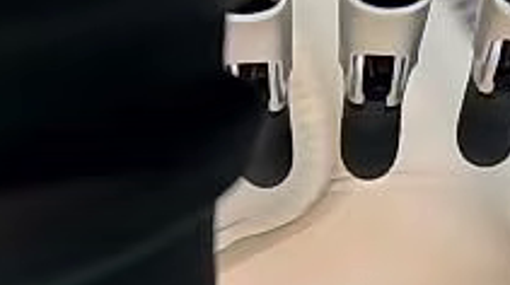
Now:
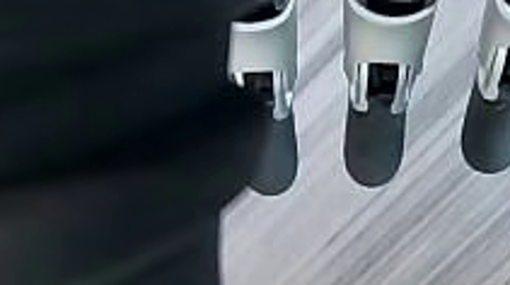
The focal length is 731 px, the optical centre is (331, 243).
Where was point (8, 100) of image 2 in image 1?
on the gripper
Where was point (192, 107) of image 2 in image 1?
on the gripper
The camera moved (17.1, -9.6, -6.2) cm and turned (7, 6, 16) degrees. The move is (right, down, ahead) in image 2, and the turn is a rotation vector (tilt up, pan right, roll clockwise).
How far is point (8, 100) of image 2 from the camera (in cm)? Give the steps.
In image 1: it moves with the camera, so can't triangulate
Depth ≈ 5.0 cm
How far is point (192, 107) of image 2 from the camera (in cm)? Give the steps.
In image 1: it moves with the camera, so can't triangulate
Depth ≈ 6.0 cm
